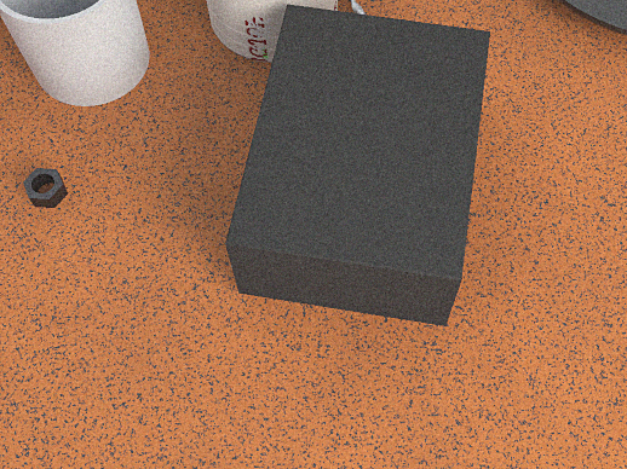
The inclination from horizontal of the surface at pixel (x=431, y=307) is 90 deg.
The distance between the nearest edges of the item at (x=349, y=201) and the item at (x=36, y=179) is 89 mm.
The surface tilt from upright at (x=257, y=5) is 0 deg.
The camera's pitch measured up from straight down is 27 deg.
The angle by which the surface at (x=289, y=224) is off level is 0 deg.
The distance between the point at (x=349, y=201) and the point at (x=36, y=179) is 154 mm.
